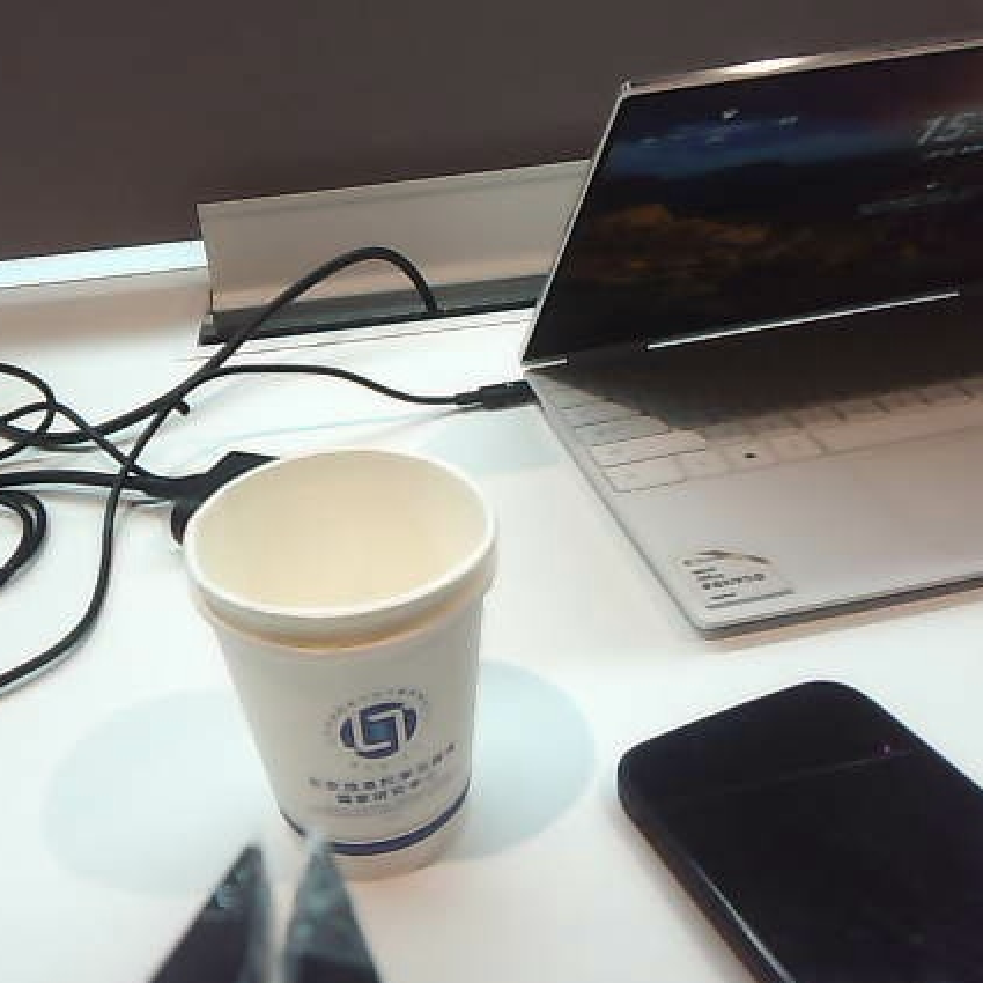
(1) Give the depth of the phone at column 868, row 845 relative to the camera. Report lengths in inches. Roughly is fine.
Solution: 10 inches
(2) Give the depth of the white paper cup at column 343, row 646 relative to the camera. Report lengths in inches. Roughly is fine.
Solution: 9 inches
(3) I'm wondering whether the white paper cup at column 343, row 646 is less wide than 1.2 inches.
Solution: No
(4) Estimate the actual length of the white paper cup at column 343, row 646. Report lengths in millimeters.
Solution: 98 millimeters
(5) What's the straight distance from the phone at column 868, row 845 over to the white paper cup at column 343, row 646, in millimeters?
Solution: 141 millimeters
